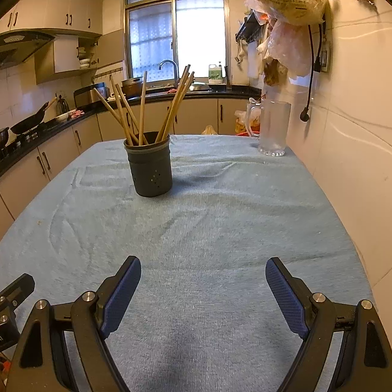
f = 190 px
### Could you estimate how far the light blue towel seen at 221,217 is from the camera? Use a full sentence.
Seen from the camera, the light blue towel seen at 221,217 lies at a depth of 28 cm.

### distance point 235,61 and point 223,269
Use a full sentence.
The 3D distance between point 235,61 and point 223,269 comes to 200 cm.

### From where the camera is, is point 108,259 the more distant one compared to the dark grey perforated utensil holder seen at 150,168? Return a boolean.
False

